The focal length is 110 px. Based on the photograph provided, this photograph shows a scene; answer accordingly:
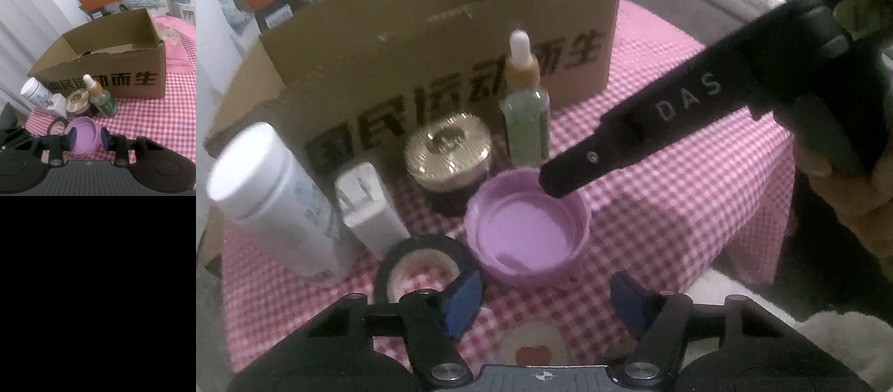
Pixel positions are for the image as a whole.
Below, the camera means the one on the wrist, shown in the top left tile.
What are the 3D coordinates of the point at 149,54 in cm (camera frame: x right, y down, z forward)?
(6.0, -5.1, 11.4)

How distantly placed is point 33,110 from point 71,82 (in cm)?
22.6

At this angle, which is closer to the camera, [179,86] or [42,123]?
[179,86]

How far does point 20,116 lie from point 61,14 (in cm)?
124.4

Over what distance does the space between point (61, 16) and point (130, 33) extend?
124.9 centimetres

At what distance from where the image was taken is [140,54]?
118 mm

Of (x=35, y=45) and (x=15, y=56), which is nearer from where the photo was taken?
(x=15, y=56)

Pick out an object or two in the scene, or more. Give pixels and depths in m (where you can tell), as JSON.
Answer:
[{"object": "green dropper bottle", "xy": [102, 99], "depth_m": 0.165}, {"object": "cardboard box", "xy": [105, 60], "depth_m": 0.145}, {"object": "gold-lidded jar", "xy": [77, 102], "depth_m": 0.202}, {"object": "white bottle", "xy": [35, 91], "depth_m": 0.217}, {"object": "purple lid", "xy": [83, 138]}, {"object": "white curtain", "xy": [7, 45], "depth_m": 0.764}]

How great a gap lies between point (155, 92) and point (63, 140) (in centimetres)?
15.8

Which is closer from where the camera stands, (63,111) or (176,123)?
(176,123)

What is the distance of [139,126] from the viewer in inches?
6.66

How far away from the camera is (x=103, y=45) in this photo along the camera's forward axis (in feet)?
1.152

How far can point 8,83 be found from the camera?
2.793 ft

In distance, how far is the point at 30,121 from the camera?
1.027ft

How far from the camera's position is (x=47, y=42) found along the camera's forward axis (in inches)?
46.24

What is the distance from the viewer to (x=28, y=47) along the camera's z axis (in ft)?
3.252

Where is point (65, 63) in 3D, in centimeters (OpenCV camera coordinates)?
(-5.1, -5.6, 17.0)

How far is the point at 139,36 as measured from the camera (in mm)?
282
